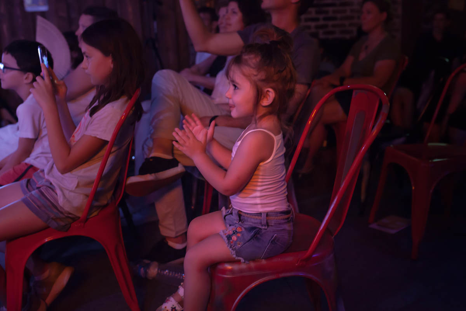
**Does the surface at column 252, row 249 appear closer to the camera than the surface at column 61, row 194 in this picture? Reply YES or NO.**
YES

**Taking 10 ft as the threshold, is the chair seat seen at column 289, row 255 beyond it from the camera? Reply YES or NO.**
NO

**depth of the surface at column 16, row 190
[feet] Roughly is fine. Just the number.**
6

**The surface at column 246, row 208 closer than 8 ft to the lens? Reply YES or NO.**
YES

